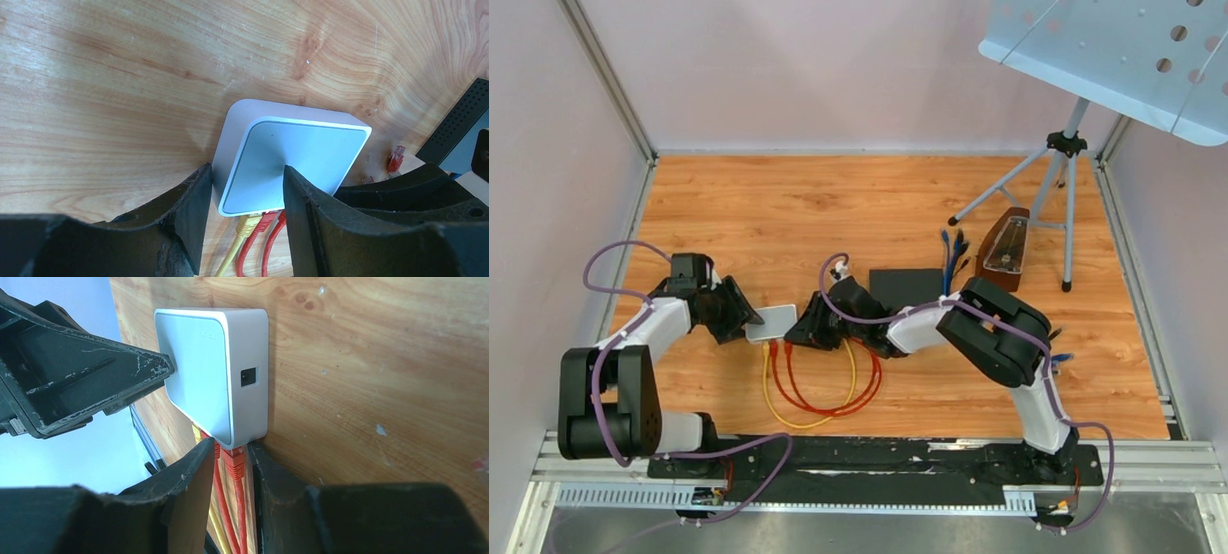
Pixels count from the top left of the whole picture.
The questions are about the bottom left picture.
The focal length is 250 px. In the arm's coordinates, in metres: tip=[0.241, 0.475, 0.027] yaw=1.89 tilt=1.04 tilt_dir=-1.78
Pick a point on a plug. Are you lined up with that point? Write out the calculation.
Plug: pixel (234, 460)
Spot straight below the gripper: (232, 443)
Error right in the image ≈ 0.006 m
Error up in the image ≈ -0.008 m
Image right, in the arm's axes = (cos(yaw), sin(yaw)) = (cos(1.89), sin(1.89)) = (-0.314, 0.949)
Image up, in the arm's axes = (-sin(yaw), cos(yaw)) = (-0.949, -0.314)
Move = error right × image right + error up × image up = 0.006 × (-0.314, 0.949) + (-0.008) × (-0.949, -0.314) = (0.006, 0.008) m
Goal = tip + move = (0.241, 0.475) + (0.006, 0.008) = (0.247, 0.483) m
Length of the move = √(0.006² + 0.008²) = 0.010 m
Lined up (within 0.02 m)? 0.010 < 0.02, so yes
